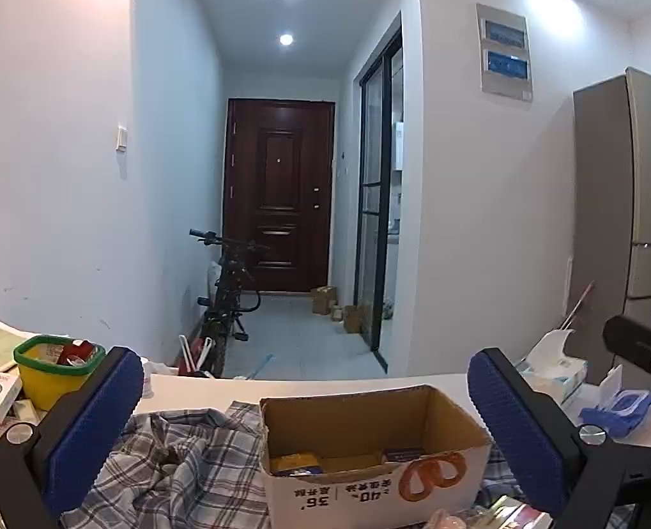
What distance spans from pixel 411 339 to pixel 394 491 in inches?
61.26

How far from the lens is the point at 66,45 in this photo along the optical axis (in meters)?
0.78

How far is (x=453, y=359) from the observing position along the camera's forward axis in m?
1.86

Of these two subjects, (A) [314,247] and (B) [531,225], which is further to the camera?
(A) [314,247]

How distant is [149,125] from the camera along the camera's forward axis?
63.49 inches

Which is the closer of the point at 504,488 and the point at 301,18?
the point at 504,488

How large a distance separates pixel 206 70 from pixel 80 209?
2.13 meters

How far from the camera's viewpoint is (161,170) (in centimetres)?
187.1

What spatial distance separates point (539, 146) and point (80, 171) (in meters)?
2.04

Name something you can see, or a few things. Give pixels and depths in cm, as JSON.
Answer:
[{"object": "open cardboard box", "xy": [372, 468], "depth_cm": 30.7}, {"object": "plaid cloth", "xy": [178, 494], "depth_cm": 30.7}]

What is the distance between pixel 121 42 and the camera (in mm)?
1130

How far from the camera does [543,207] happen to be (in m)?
1.81

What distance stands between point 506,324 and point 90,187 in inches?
76.95

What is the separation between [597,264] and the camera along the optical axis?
1667mm

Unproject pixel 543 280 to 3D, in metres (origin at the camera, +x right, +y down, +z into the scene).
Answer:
(1.161, 0.104, 1.867)

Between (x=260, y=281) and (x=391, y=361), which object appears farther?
(x=260, y=281)

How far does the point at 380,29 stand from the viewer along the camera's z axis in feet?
7.64

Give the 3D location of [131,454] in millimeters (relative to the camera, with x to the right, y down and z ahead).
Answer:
(-221, 227, 380)
